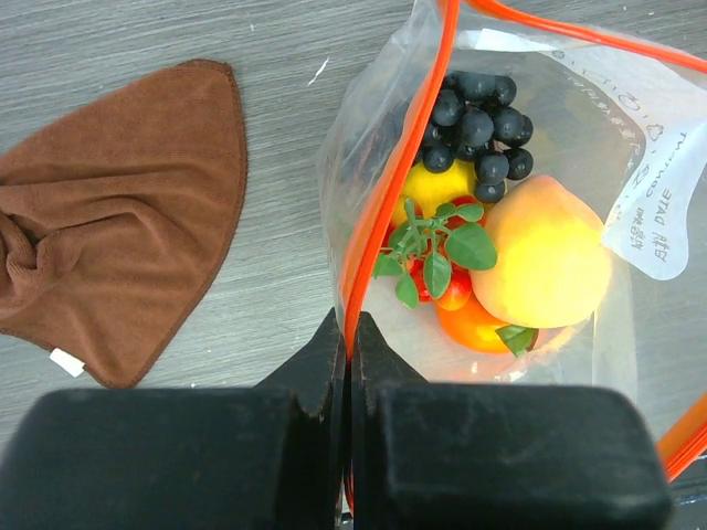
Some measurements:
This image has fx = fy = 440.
Q1. Jaw opening for the green leaf located at x=470, y=248 (m)?
A1. Approximately 0.024 metres.

Q2. Is the green leaf located at x=470, y=248 nearer the camera than the brown cloth, or is it the reverse?
A2. The green leaf.

